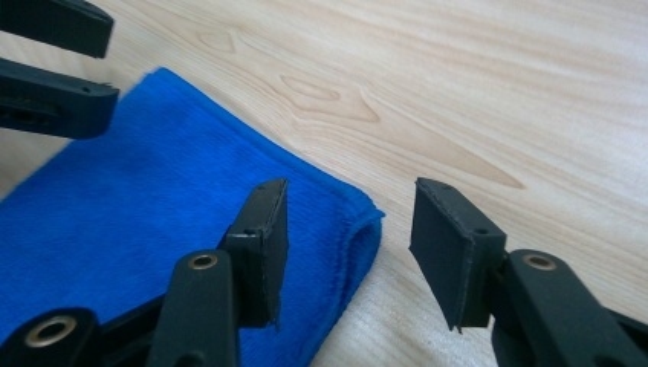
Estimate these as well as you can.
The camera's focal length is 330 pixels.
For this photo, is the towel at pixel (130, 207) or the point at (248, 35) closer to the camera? The towel at pixel (130, 207)
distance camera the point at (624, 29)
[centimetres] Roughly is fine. 19 centimetres
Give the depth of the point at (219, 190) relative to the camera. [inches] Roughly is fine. 6 inches
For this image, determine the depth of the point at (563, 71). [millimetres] 176 millimetres
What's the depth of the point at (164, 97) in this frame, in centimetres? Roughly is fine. 18 centimetres
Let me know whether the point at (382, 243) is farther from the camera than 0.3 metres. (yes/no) No
